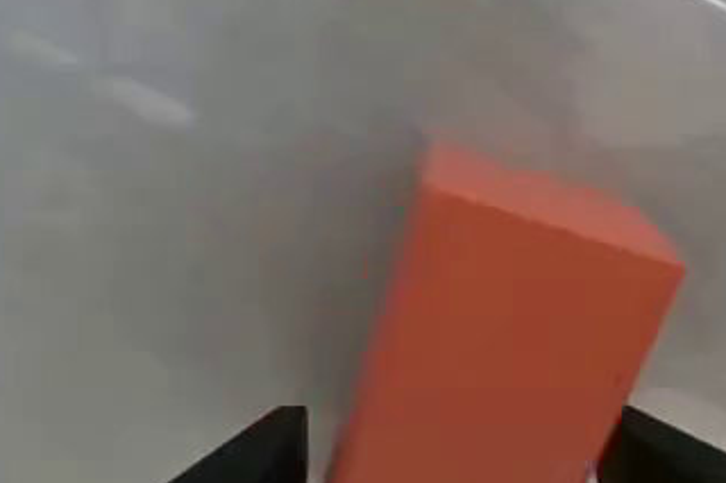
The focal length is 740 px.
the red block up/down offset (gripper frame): 1.8 cm up
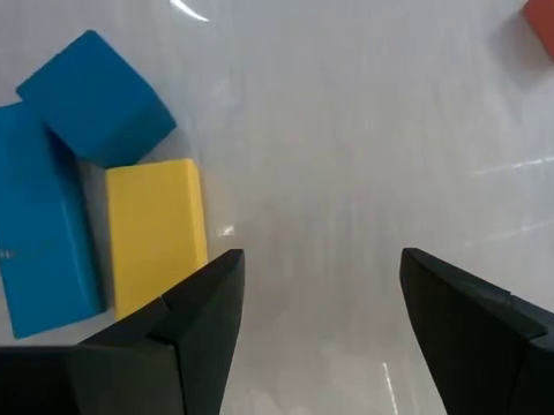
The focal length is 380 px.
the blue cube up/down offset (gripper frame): 4.7 cm up
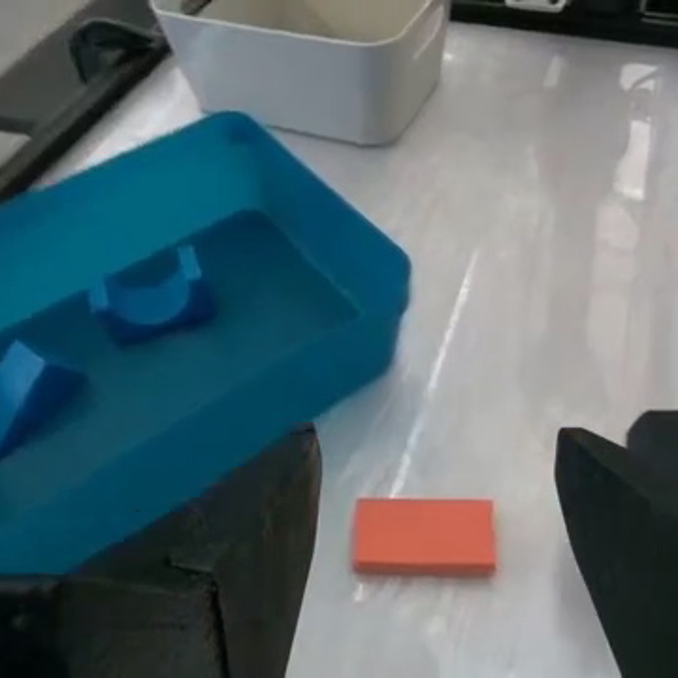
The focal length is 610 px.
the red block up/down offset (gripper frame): 11.2 cm down
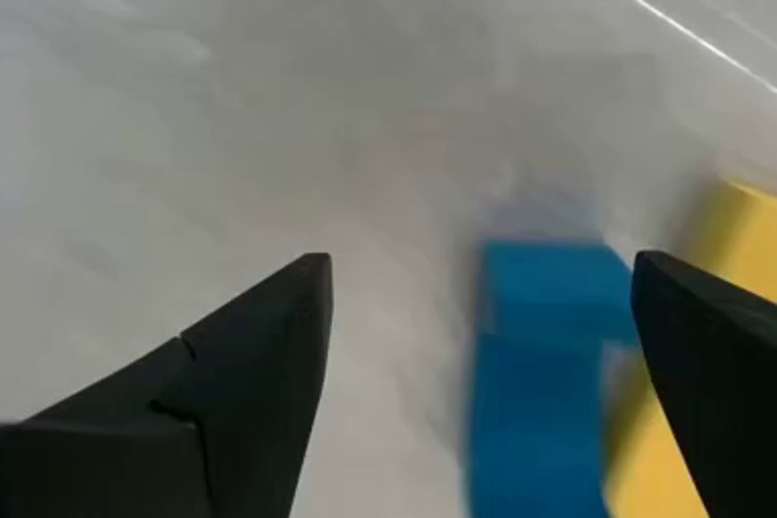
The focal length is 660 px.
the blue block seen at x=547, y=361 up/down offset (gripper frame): 2.9 cm down
